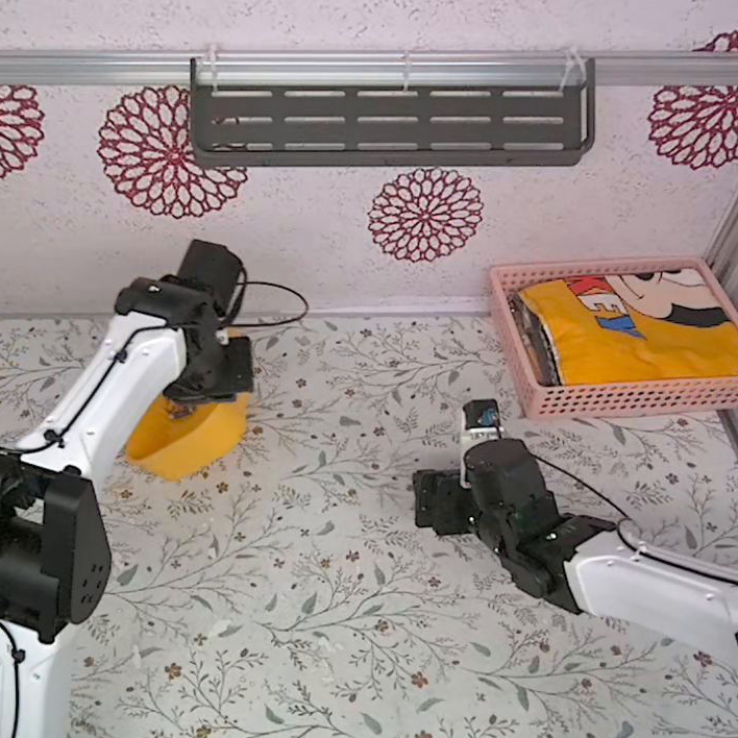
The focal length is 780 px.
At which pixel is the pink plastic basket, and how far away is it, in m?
(539, 399), 1.070 m
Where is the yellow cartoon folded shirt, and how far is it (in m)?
(630, 327), 1.120 m
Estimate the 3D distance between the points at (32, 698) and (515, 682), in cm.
53.6
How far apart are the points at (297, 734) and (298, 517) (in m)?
0.272
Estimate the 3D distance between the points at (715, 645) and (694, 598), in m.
0.034
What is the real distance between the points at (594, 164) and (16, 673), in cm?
97.2
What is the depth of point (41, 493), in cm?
57.9
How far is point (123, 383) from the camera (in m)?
0.621
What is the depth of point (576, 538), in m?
0.668
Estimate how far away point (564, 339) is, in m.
1.103
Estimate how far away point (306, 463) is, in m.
1.068
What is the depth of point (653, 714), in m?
0.851
